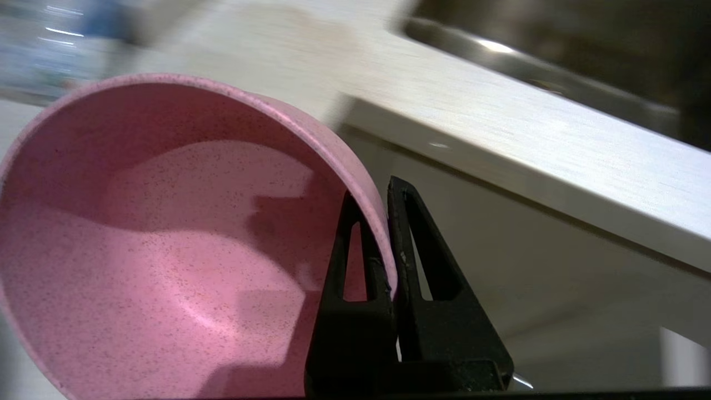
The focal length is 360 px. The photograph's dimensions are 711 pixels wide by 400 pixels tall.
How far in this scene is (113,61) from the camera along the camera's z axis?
1.045 feet

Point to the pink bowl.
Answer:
[166,244]

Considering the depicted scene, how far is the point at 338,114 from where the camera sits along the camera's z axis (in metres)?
0.348

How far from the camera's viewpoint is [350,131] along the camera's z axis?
1.137 feet

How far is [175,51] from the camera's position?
349 millimetres

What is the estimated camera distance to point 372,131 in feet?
1.124

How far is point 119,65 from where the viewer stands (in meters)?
0.316

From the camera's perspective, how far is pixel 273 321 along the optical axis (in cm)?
17.6
